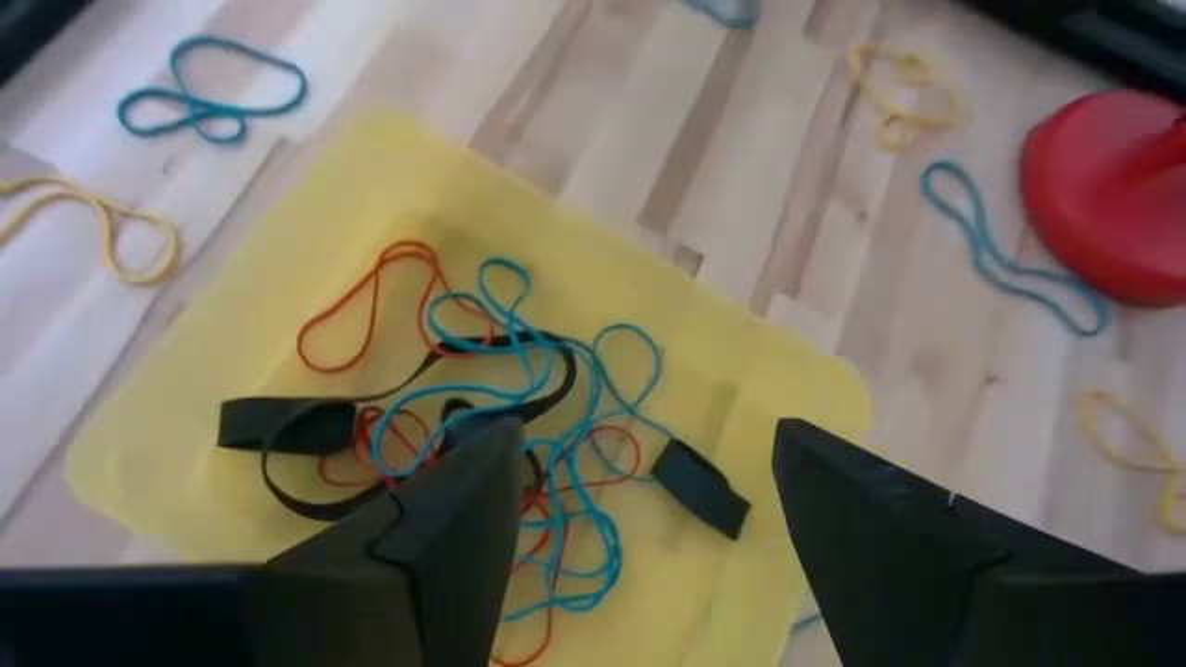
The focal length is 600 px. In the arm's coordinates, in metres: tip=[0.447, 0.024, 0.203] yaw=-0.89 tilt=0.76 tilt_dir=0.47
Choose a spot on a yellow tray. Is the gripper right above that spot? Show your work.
Yellow tray: pixel (701, 603)
Going straight down, the gripper lands at: (544, 530)
Gap right in the image: about 0.075 m
Gap up in the image: about -0.031 m
Image right, in the arm's axes = (cos(yaw), sin(yaw)) = (cos(-0.89), sin(-0.89)) = (0.629, -0.777)
Image up, in the arm's axes = (-sin(yaw), cos(yaw)) = (0.777, 0.629)
Move = gap right * image right + gap up * image up = 0.075 * (0.629, -0.777) + (-0.031) * (0.777, 0.629) = (0.023, -0.078) m
Goal = tip + move = (0.447, 0.024) + (0.023, -0.078) = (0.470, -0.054) m
Distance to move = sqrt(0.023^2 + (-0.078)^2) = 0.081 m
Lined up (within 0.02 m)? 0.081 >= 0.02, so no
